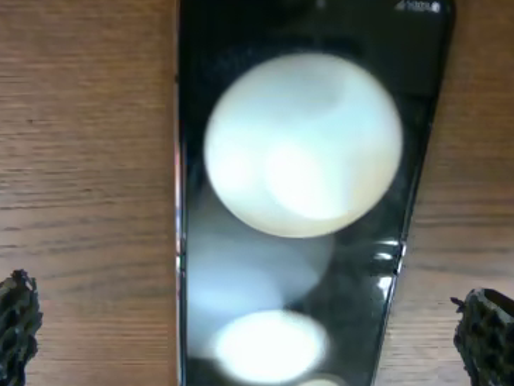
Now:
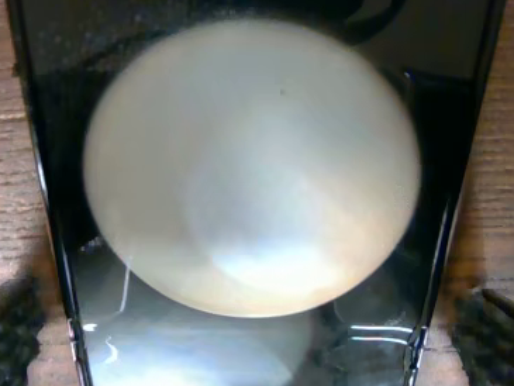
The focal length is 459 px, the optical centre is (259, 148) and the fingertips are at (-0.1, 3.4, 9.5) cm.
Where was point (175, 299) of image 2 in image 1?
[250, 225]
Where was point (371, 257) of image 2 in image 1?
[371, 195]
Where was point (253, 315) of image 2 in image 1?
[297, 235]
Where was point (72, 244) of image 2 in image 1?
[194, 189]
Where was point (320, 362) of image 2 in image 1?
[337, 270]
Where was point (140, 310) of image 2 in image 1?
[227, 233]
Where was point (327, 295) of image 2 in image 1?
[344, 222]
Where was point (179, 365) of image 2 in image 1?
[247, 270]
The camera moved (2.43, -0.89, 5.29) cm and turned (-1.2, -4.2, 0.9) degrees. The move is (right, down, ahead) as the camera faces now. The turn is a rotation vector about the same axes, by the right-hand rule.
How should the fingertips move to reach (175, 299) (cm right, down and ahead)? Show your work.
Match in image 1: (250, 225)
Lens distortion: small
Without the rotation = (250, 225) rotated by (1.2, 4.2, -0.9) degrees = (285, 215)
Parallax in x = 285 - 175 = 110 px
Pixels from centre = 285 - 259 = 26 px
Depth = (focal length · move right - pixels from centre · move ahead) / parallax = (459 · 2.43 - 26 · 5.29) / 110 = (1115.37 - 137.54) / 110 = 977.83 / 110 = 8.9 cm
Right of the camera = (x - centre x) · depth / focal length = (175 - 259) · 8.9 / 459 = -1.6 cm
Down from the camera = (y - centre y) · depth / focal length = (299 - 148) · 8.9 / 459 = 2.9 cm
From the fingertips = (right, down, depth) - fingertips = (-1.6, 2.9, 8.9) - (-0.1, 3.4, 9.5) = (-1.5, -0.5, -0.6) cm
Between the fingers? yes
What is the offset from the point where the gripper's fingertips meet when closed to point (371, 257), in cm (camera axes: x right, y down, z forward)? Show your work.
Match in image 1: (371, 195)
Lens distortion: small
Without the rotation = (371, 195) rotated by (1.2, 4.2, -0.9) degrees = (408, 184)
Parallax in y = 184 - 257 = -73 px
Pixels from centre = 184 - 148 = 36 px
Depth = (focal length · move down - pixels from centre · move ahead) / parallax = (459 · (-0.89) - 36 · 5.29) / (-73) = (-408.51 - 190.44) / (-73) = -598.95 / (-73) = 8.2 cm
Right of the camera = (x - centre x) · depth / focal length = (371 - 259) · 8.2 / 459 = 2.0 cm
Down from the camera = (y - centre y) · depth / focal length = (257 - 148) · 8.2 / 459 = 1.9 cm
From the fingertips = (right, down, depth) - fingertips = (2.0, 1.9, 8.2) - (-0.1, 3.4, 9.5) = (2.1, -1.5, -1.3) cm
Between the fingers? no
